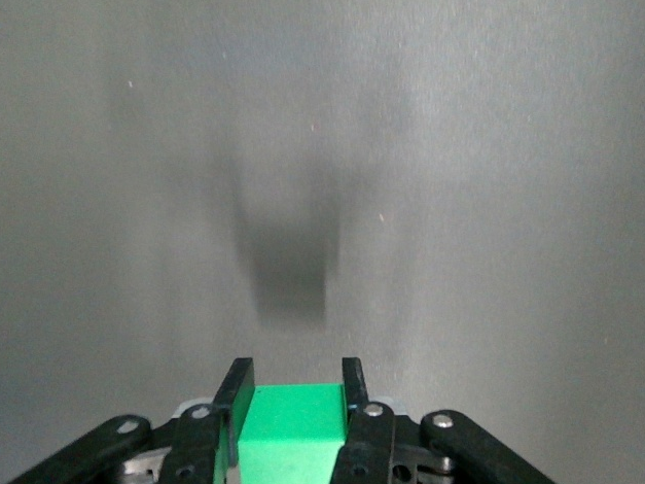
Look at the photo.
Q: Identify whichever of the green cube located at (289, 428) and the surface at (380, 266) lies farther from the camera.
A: I think the surface at (380, 266).
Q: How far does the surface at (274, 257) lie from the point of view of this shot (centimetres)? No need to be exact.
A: It's about 20 centimetres away.
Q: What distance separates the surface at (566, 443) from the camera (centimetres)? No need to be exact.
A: About 22 centimetres.
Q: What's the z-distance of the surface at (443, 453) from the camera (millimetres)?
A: Approximately 100 millimetres.
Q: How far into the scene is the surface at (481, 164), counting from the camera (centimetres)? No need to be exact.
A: 19 centimetres, roughly.
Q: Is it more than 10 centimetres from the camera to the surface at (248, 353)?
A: Yes.
